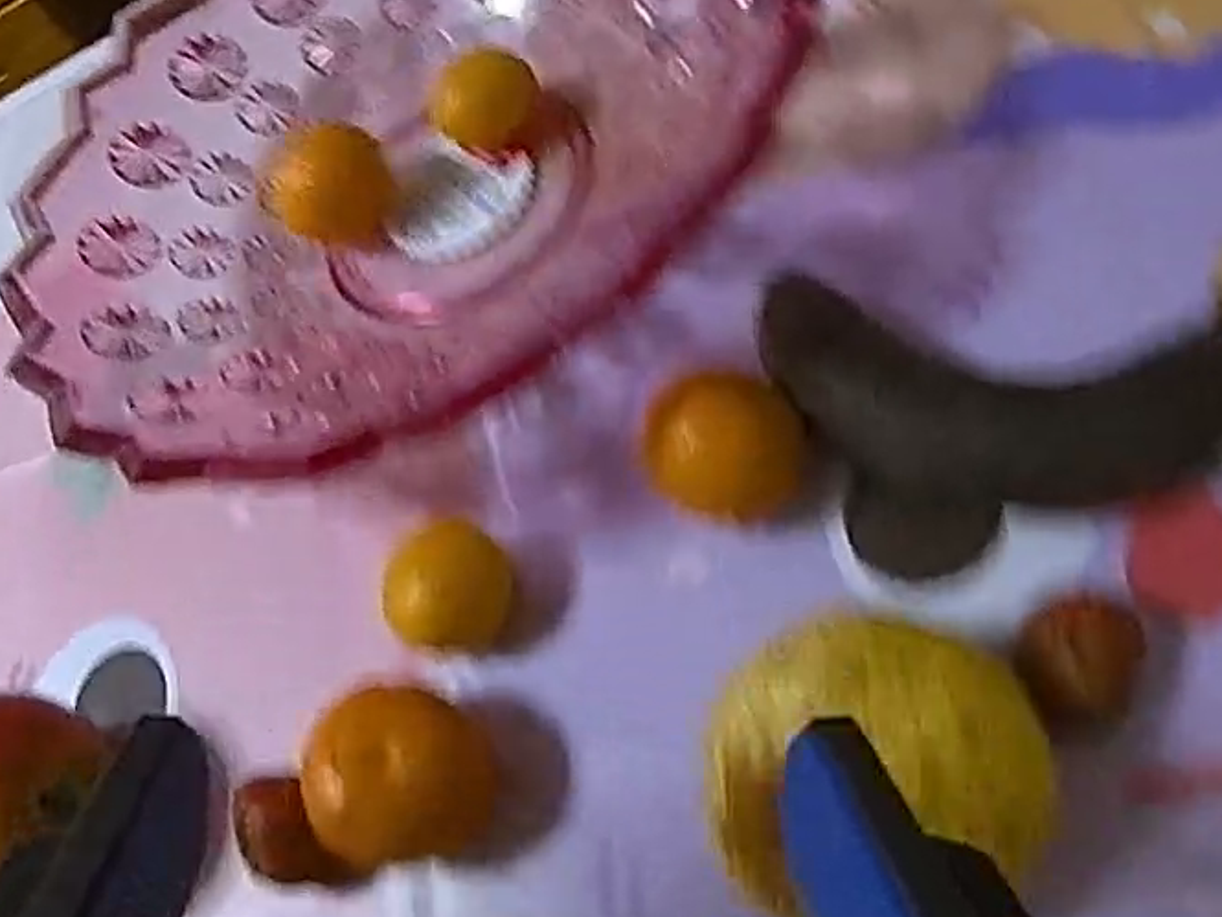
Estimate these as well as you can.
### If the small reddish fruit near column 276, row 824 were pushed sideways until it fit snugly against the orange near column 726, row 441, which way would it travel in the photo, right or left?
Right

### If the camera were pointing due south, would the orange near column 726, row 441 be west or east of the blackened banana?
East

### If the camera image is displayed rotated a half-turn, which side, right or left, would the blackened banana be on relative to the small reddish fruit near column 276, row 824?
Left

